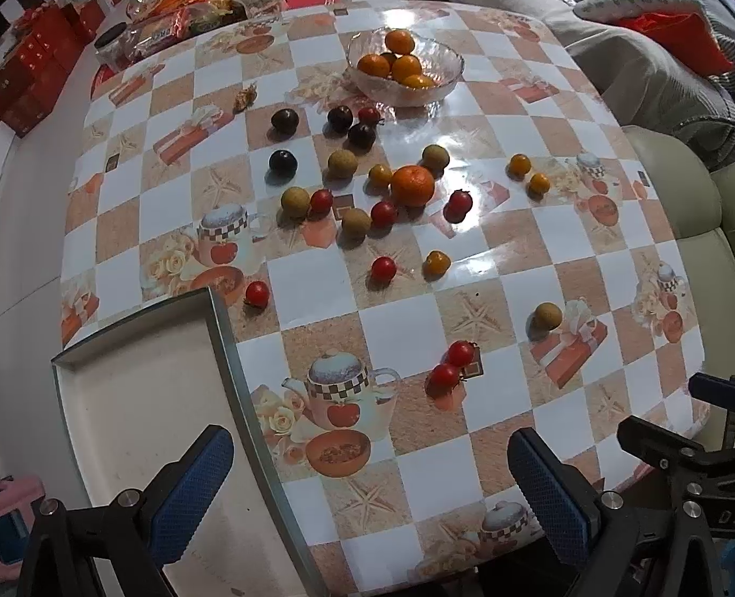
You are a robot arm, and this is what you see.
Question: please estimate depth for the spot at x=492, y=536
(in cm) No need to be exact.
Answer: 23 cm

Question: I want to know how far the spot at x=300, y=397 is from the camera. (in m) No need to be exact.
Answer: 0.26 m

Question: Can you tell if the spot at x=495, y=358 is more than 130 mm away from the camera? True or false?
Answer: true

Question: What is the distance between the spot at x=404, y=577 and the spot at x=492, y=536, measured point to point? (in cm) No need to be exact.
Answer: 9 cm

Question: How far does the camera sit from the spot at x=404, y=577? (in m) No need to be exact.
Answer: 0.22 m

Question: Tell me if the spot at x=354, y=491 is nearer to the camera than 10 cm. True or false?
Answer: false

